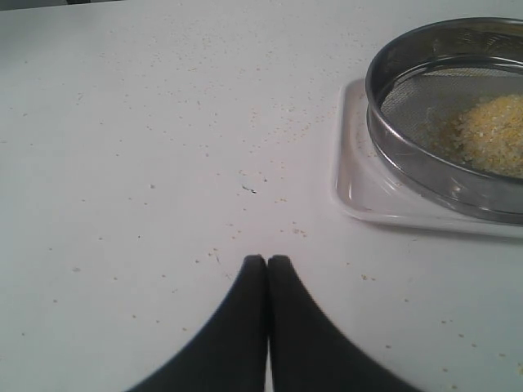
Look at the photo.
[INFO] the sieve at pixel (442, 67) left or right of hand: right
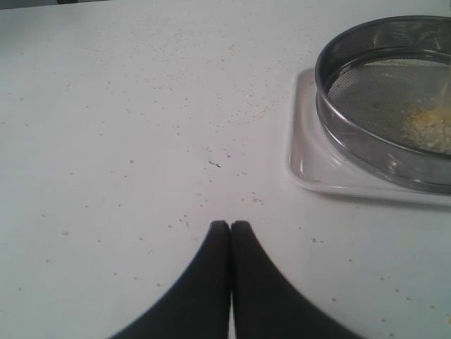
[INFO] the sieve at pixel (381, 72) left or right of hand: right
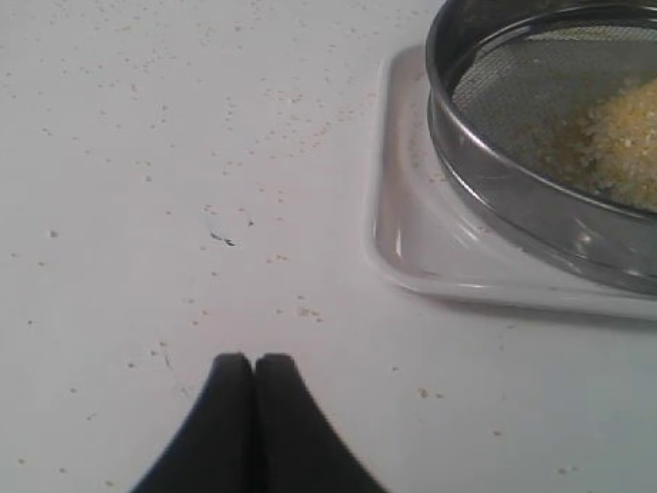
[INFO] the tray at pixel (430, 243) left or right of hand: right
